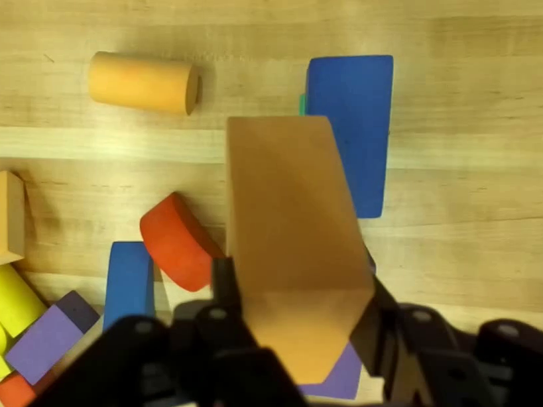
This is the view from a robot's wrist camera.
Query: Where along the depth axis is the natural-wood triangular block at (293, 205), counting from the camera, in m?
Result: 0.148 meters
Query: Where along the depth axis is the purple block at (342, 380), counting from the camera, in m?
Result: 0.252 meters
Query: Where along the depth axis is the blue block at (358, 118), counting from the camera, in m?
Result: 0.222 meters
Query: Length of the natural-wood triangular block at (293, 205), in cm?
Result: 9.4 centimeters
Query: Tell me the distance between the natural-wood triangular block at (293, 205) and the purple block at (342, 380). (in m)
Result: 0.141 meters
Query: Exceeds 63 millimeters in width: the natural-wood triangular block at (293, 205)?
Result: no
